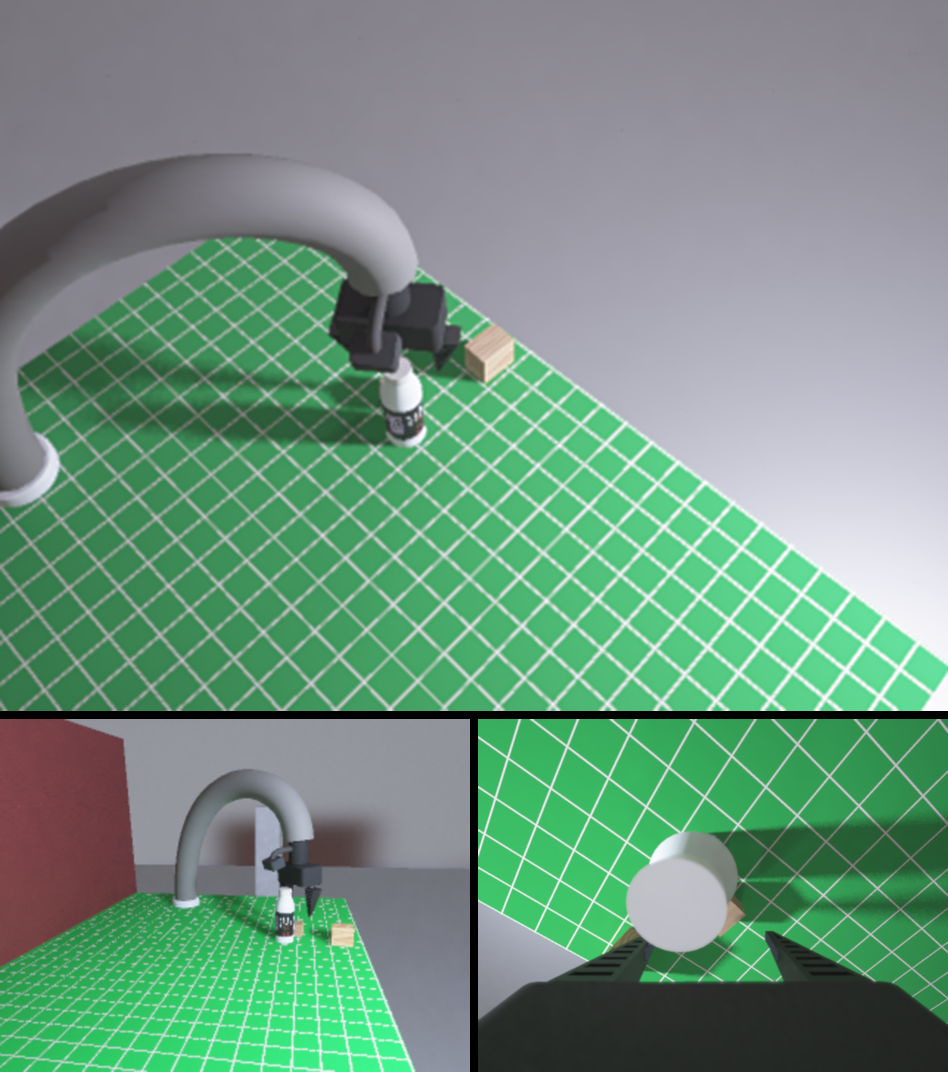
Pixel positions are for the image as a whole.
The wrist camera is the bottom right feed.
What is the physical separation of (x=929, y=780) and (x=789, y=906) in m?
0.154

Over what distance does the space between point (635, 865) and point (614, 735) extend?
0.348 ft

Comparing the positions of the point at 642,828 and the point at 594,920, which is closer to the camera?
the point at 642,828

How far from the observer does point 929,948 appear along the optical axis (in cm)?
20.4

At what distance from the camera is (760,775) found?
15.4 cm

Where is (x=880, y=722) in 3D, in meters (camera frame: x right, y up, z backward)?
(0.131, 0.135, -0.141)

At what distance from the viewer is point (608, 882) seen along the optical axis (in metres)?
0.186

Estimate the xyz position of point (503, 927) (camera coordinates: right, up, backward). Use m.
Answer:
(-1.059, -0.161, -0.909)

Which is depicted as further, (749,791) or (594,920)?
(594,920)

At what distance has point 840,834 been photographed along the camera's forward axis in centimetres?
16.8

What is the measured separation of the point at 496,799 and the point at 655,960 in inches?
8.46

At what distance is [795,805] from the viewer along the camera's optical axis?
16.0cm

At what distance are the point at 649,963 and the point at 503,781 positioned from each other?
220mm

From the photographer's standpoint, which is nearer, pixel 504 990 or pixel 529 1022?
pixel 529 1022

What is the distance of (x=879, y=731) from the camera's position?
0.143m

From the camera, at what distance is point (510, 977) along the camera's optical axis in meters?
1.013

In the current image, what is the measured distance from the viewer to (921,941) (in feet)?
0.661
